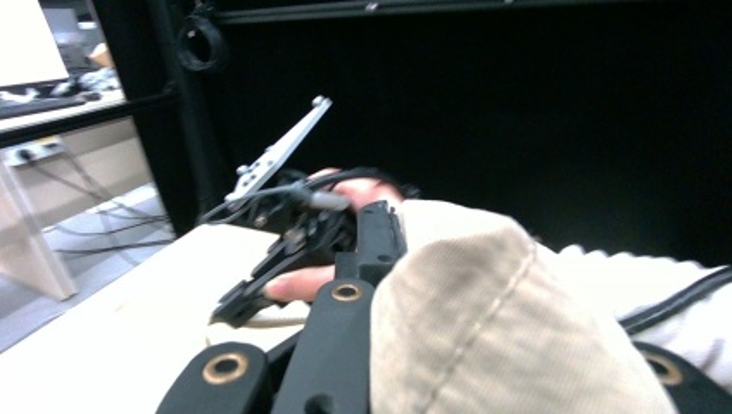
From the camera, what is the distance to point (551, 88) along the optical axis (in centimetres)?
95.8

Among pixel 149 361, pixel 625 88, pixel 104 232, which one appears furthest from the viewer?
pixel 104 232

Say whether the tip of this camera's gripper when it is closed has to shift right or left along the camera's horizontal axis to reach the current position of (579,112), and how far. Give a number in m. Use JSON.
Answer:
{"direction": "right", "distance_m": 0.540}

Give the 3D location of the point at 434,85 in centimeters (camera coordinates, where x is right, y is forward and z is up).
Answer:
(19.5, 106.8, 34.9)

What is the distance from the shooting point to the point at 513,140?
1.05 meters

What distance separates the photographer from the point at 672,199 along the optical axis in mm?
968

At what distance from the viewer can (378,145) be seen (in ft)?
4.01

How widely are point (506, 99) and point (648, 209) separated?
0.48 metres

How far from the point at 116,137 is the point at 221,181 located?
0.52 meters

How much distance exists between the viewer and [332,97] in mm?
1206

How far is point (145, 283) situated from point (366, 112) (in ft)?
2.64

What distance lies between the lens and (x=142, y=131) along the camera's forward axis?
130.5 centimetres

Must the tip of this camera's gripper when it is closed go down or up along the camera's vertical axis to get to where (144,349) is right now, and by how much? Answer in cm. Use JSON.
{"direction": "down", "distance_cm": 17.4}

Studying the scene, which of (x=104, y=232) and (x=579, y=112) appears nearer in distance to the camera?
(x=579, y=112)

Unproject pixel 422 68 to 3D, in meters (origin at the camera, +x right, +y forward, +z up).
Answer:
(0.159, 1.061, 0.396)

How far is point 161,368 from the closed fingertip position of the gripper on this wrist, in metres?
0.47

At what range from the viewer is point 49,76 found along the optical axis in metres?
1.58

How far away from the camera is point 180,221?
153.9 cm

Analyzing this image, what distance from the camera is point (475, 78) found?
1019 millimetres

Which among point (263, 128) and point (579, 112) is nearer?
point (579, 112)

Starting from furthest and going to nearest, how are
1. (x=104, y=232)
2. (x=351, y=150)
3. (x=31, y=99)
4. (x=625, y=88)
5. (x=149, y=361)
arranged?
(x=104, y=232) → (x=31, y=99) → (x=351, y=150) → (x=625, y=88) → (x=149, y=361)

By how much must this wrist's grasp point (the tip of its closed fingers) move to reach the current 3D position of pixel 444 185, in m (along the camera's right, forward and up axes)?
(0.242, 1.085, 0.079)

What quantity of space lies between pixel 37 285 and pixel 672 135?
7.410 ft

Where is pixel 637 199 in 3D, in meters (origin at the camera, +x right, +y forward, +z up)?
(0.730, 0.998, 0.023)

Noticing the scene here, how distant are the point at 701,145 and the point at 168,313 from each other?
1190 millimetres

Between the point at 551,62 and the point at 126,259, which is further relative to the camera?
the point at 126,259

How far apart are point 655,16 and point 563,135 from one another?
31.0 cm
